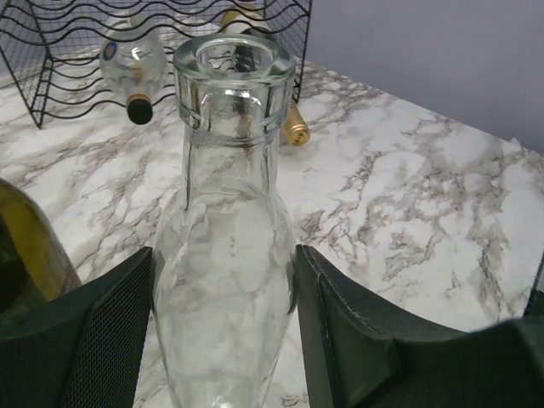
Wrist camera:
> Is there a dark cap in this image?
yes
